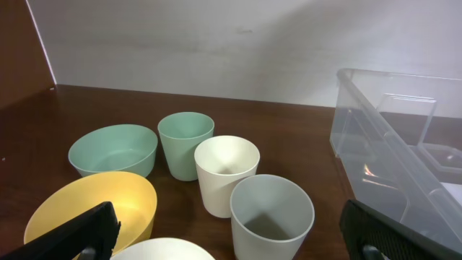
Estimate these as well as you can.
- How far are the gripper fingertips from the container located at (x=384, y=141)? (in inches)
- 7.8 in
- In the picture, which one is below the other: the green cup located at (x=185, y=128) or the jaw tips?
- the jaw tips
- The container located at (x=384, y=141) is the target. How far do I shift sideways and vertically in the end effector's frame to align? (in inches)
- right 5.8 in, down 1.4 in
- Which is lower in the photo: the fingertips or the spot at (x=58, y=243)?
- the spot at (x=58, y=243)
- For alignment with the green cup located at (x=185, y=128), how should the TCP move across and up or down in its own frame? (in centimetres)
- left 7.4 cm, down 8.9 cm
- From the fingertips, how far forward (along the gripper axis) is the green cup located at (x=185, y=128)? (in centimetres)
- 26.4 cm
